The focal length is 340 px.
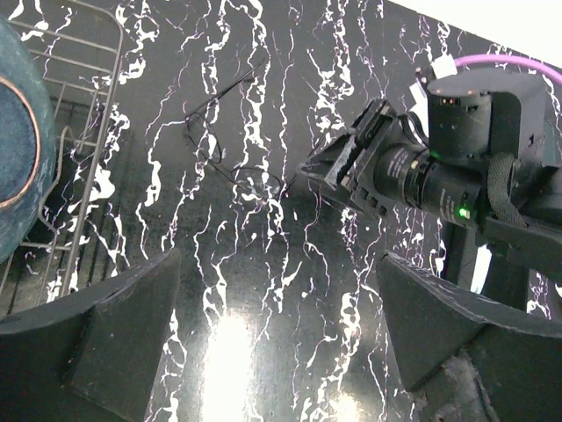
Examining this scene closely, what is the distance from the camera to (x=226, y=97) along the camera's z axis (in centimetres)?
43.6

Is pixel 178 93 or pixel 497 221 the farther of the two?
pixel 178 93

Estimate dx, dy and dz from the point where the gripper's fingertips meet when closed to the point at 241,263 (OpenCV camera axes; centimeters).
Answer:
(-4.4, 3.6, 23.9)

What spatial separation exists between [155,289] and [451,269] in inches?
18.27

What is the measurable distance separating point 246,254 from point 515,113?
0.282 m

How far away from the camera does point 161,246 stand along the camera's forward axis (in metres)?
0.365

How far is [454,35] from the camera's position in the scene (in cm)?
62.1

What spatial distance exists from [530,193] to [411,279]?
195 mm

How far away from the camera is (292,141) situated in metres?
0.452

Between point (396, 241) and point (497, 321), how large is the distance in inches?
16.00

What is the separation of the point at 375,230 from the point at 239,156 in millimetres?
204

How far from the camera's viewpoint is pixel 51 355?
0.217 feet

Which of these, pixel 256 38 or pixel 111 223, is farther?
pixel 256 38

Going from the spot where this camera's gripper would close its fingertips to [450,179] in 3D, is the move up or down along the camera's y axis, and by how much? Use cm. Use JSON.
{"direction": "up", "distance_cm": 4.7}

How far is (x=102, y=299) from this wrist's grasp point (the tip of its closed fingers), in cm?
7.6

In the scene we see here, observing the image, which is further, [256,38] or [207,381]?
[256,38]

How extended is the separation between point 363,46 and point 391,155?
0.305 m

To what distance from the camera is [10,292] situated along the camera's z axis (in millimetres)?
312

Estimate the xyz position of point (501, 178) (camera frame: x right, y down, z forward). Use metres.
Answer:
(0.149, -0.025, 0.230)

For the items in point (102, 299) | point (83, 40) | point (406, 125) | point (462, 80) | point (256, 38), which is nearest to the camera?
point (102, 299)

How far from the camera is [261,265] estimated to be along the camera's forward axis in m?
0.396

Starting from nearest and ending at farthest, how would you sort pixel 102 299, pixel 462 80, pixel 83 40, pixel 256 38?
pixel 102 299, pixel 462 80, pixel 83 40, pixel 256 38

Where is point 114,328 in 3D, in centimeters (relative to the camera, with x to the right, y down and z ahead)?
(-4.5, 3.1, 9.1)

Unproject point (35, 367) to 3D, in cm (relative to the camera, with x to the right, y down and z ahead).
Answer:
(-4.5, 2.8, 6.2)

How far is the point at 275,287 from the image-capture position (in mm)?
394

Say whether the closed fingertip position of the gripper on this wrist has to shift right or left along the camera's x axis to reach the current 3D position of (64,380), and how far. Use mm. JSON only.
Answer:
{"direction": "left", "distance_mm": 43}

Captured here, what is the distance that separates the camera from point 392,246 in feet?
1.512
